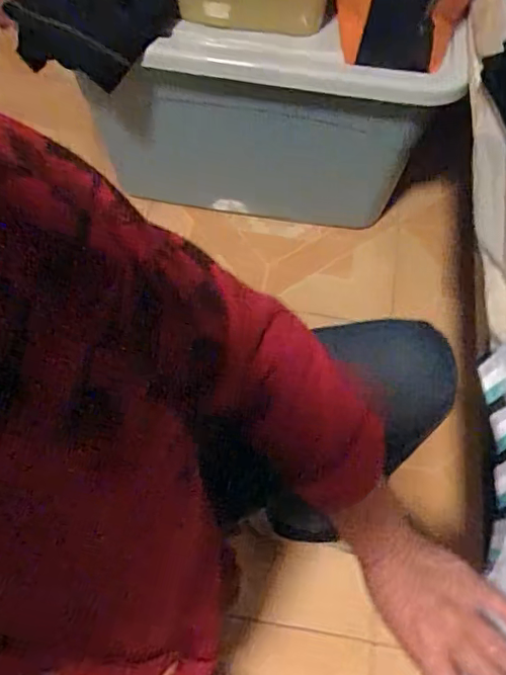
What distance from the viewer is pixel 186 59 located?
738mm

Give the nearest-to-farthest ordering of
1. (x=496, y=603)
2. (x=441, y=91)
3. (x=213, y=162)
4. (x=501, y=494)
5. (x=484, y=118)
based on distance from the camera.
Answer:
(x=496, y=603) → (x=501, y=494) → (x=484, y=118) → (x=441, y=91) → (x=213, y=162)

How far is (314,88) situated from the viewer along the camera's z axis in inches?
29.41

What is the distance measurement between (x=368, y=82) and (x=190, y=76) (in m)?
0.247

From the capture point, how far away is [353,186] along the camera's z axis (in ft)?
3.374

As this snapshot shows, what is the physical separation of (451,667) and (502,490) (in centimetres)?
14.3

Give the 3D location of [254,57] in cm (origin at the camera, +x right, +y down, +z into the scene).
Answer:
(0.2, -38.1, 74.6)

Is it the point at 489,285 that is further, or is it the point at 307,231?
the point at 307,231

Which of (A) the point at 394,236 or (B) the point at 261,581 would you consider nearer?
(B) the point at 261,581

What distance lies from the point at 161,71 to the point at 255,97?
0.447ft

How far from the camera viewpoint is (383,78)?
74.5 cm

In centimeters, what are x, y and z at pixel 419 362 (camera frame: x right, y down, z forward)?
(14.3, 2.1, 48.1)

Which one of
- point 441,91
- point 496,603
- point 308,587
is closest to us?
point 496,603

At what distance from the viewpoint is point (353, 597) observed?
813 millimetres

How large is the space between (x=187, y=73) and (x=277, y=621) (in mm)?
762

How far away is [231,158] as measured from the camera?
3.425 feet

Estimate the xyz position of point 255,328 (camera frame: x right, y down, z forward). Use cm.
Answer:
(0.2, -0.7, 37.7)

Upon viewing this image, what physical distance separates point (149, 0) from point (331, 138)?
1.134 ft

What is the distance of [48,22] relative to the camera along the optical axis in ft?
2.468

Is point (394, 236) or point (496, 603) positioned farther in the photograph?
point (394, 236)

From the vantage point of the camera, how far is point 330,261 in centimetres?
113.3

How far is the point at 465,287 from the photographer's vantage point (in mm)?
1043

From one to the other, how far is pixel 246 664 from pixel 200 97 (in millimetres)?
802
